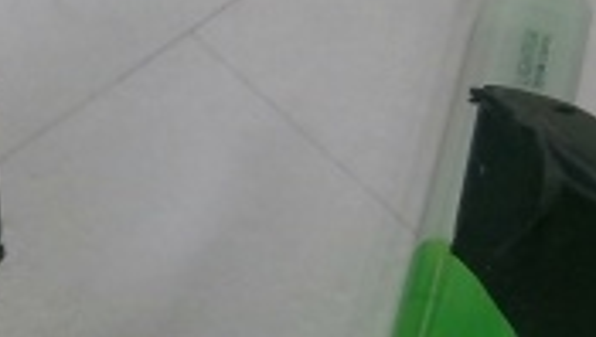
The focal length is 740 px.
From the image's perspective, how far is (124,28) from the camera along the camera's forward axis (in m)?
0.181

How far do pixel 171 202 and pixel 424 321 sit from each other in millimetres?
57

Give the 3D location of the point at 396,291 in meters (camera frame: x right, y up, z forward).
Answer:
(0.020, -0.026, 0.157)

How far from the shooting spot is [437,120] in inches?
7.12

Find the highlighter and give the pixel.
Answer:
[475, 308]

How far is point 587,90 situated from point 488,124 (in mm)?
93

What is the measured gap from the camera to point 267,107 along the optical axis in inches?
6.92

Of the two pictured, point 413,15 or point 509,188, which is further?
point 413,15

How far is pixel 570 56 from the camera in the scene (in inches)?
7.31

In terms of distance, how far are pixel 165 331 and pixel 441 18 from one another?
0.108m

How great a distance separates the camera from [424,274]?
0.493 ft

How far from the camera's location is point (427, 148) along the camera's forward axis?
6.96 inches

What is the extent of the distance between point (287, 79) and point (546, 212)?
0.095 m

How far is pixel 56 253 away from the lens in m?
0.148

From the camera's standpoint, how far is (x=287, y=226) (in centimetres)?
16.1

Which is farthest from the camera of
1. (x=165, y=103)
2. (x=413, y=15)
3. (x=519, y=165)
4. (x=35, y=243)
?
(x=413, y=15)

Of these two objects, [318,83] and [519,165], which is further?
[318,83]

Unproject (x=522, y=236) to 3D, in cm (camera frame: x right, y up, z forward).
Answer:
(2.9, -0.9, 10.1)
